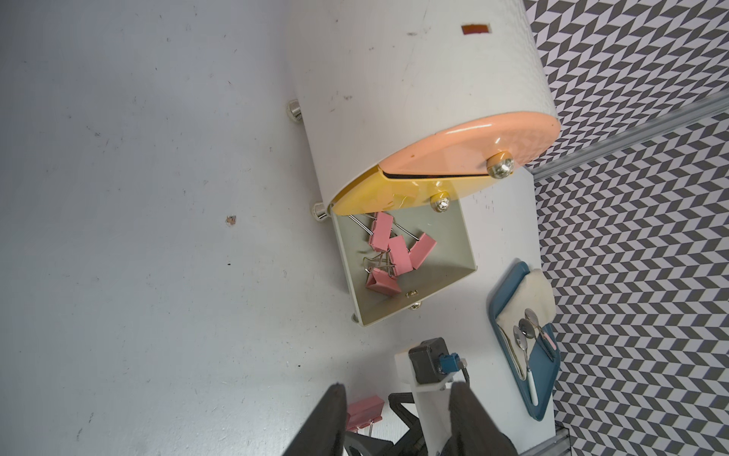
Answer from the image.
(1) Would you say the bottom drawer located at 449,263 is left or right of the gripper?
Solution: Right.
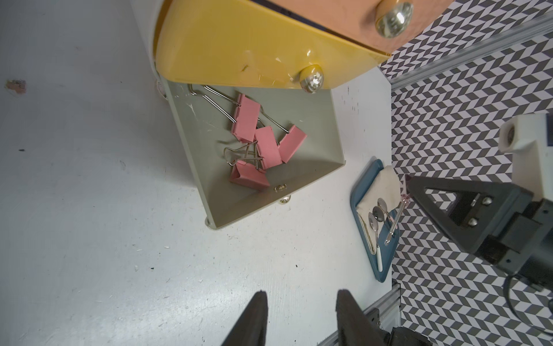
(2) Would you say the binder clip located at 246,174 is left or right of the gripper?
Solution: Left.
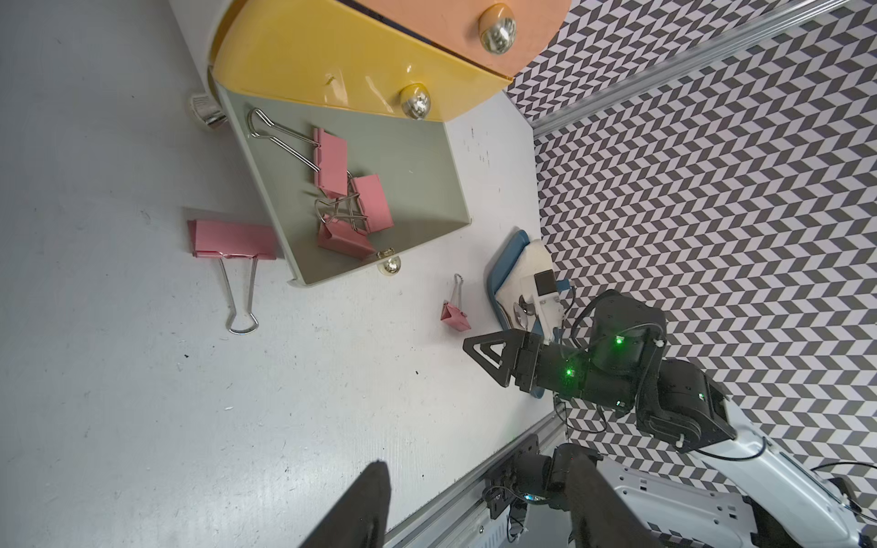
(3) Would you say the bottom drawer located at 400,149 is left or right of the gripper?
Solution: Left.
